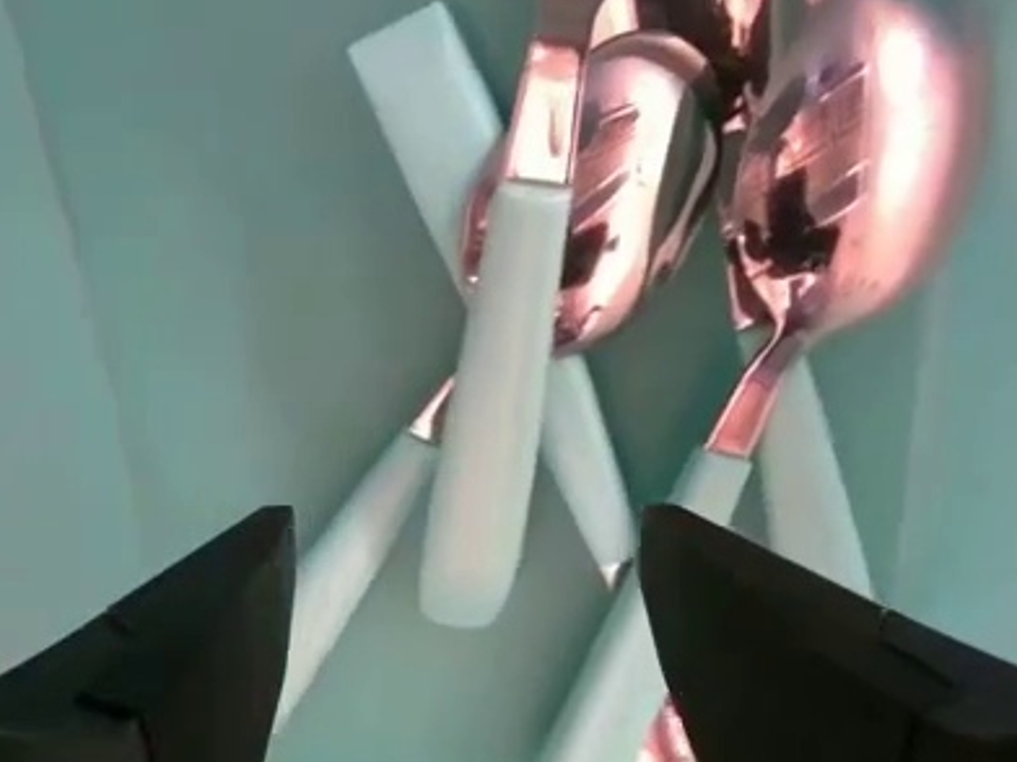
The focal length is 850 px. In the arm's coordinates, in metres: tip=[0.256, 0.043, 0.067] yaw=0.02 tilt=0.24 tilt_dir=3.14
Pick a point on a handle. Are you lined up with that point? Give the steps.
Handle: at (496, 413)
Where the gripper would land: (525, 442)
Offset right in the picture ~ -0.005 m
Offset up in the picture ~ 0.006 m
Picture right, in the arm's axes = (cos(yaw), sin(yaw)) = (cos(0.02), sin(0.02)) = (1.000, 0.020)
Picture up, in the arm's axes = (-sin(yaw), cos(yaw)) = (-0.020, 1.000)
Move = offset right * picture right + offset up * picture up = -0.005 * (1.000, 0.020) + 0.006 * (-0.020, 1.000) = (-0.005, 0.006) m
Goal = tip + move = (0.256, 0.043) + (-0.005, 0.006) = (0.251, 0.049) m
Distance to move = sqrt((-0.005)**2 + 0.006**2) = 0.008 m
Lined up (within 0.02 m)? 0.008 < 0.02, so yes
